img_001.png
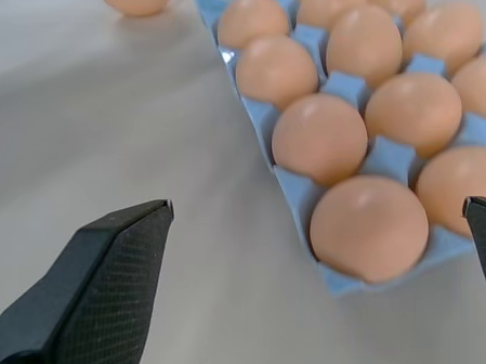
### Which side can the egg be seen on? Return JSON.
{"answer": "right"}

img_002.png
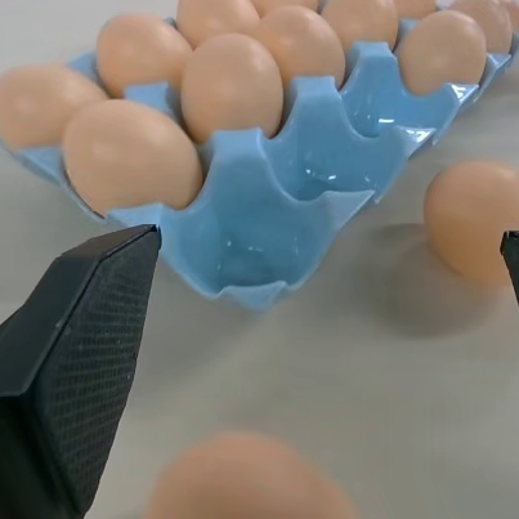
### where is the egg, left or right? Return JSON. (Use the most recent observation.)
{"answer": "left"}

